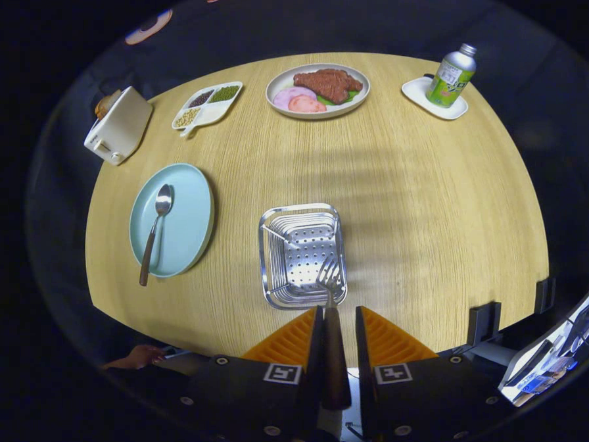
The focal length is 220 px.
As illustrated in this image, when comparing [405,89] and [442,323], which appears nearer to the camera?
[442,323]

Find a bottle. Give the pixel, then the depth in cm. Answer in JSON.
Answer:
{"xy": [452, 75], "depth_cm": 20.3}

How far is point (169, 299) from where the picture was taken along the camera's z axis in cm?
32.3

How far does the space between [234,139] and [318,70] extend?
0.259 m

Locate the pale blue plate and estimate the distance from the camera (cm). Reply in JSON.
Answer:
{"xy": [193, 218], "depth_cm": 32.9}

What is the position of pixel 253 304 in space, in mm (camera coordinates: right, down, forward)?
(-64, 135, 287)

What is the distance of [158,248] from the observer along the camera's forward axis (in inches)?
13.17

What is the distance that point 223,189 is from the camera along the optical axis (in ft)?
1.118

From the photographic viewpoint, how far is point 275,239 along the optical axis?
0.300m

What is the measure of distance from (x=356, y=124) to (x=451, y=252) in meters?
0.285

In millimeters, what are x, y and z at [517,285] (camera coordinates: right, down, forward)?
(368, 132, 199)

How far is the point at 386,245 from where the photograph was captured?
269mm

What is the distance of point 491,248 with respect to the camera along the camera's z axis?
9.04 inches

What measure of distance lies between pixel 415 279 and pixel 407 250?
0.049m

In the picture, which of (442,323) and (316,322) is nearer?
(316,322)

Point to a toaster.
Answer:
(118,125)

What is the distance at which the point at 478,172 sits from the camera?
10.26 inches

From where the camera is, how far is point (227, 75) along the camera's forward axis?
46.5 cm

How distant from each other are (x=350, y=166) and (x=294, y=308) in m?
0.248

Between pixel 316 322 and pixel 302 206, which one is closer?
pixel 316 322

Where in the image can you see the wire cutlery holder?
(302, 255)
